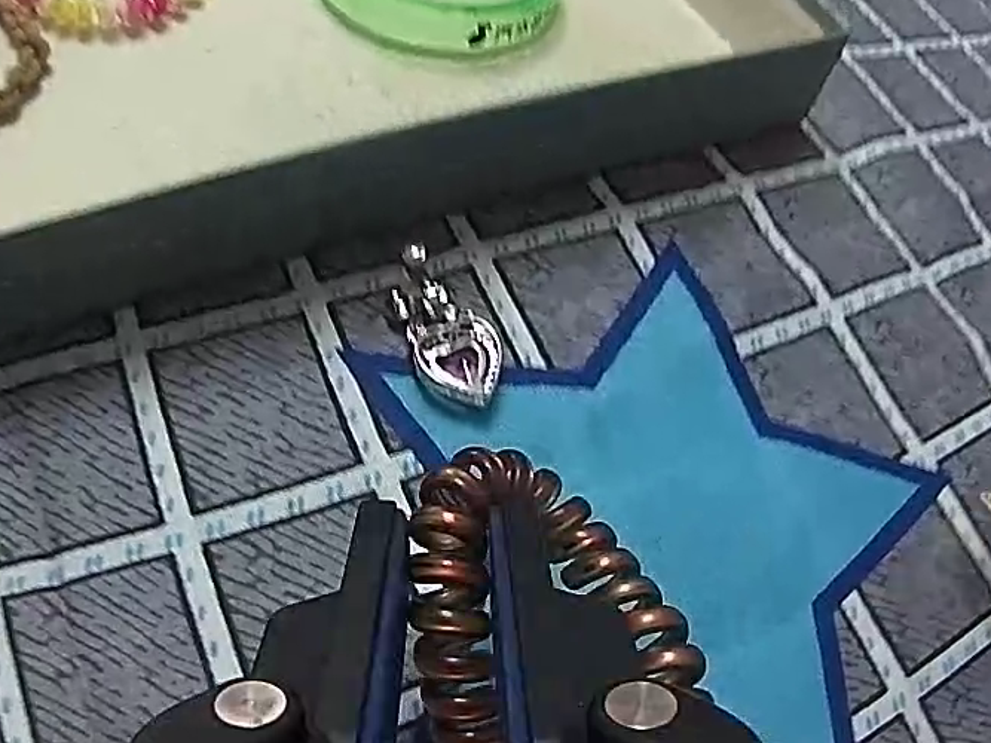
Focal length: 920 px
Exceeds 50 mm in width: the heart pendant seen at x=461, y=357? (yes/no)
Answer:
No.
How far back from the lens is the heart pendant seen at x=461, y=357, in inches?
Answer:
7.4 in.
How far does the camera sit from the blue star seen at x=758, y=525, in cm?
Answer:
17.7 cm.
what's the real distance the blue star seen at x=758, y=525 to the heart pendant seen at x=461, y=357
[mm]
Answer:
71 mm.
